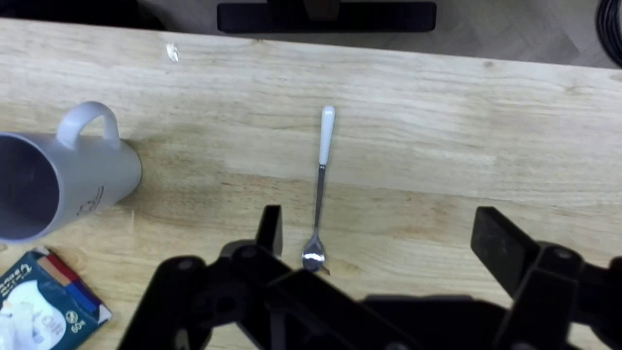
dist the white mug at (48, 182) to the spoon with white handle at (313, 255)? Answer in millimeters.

Somewhere around 270 mm.

